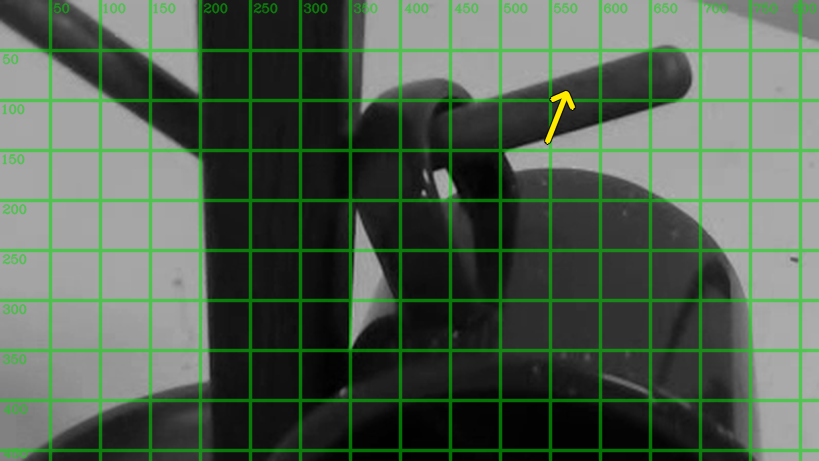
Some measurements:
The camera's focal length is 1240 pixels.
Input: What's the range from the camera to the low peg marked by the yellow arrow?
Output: 20.7 centimeters
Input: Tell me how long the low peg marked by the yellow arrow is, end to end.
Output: 4.5 centimeters
